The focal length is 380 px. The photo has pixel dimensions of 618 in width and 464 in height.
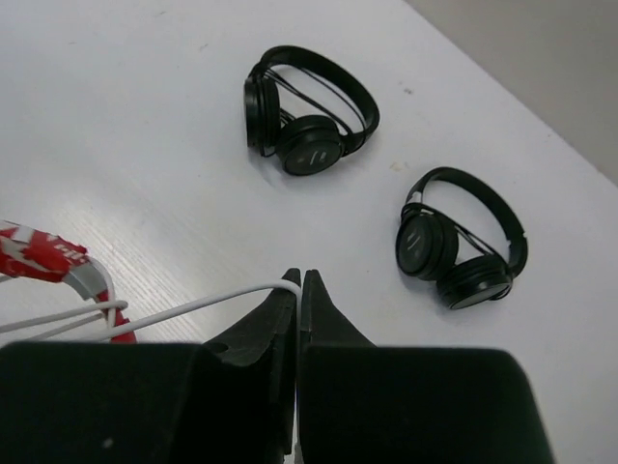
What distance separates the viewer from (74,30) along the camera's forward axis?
0.399 metres

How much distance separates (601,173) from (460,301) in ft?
1.246

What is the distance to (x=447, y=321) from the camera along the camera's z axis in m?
0.399

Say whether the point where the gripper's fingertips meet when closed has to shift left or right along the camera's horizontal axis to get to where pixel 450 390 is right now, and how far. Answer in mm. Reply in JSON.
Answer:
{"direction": "right", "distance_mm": 17}

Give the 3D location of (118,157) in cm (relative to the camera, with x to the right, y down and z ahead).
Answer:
(-19.2, -7.0, 36.3)

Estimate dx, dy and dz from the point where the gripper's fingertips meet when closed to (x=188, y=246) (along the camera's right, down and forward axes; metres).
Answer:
(-0.114, -0.003, 0.203)

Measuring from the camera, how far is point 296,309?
10.2cm

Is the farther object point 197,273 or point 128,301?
point 197,273

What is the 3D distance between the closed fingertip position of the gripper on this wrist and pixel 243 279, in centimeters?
21.7

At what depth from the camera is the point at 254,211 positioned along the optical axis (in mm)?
383

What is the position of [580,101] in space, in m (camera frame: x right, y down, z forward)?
(0.361, -0.176, 0.514)

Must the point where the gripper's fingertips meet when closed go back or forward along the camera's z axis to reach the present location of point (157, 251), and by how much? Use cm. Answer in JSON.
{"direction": "forward", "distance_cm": 19.4}

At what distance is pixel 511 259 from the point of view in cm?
43.8

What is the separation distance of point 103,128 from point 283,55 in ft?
0.686

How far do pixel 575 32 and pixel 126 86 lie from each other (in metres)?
0.534

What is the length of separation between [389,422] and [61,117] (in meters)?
0.435

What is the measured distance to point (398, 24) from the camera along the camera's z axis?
55.2 cm

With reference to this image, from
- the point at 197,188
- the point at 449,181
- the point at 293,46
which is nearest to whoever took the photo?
the point at 197,188

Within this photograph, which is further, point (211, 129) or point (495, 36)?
point (495, 36)

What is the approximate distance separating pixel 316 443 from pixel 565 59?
0.616 metres

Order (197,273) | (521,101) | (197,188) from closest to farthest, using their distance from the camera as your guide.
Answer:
(197,273), (197,188), (521,101)

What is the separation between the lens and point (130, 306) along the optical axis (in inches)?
12.61

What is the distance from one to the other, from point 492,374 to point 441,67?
0.593m

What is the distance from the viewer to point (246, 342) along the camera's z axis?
0.078 meters

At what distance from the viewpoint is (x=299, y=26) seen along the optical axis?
49.4cm

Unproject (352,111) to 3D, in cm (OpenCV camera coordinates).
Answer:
(4.4, -14.5, 46.7)

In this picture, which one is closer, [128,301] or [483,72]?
[128,301]
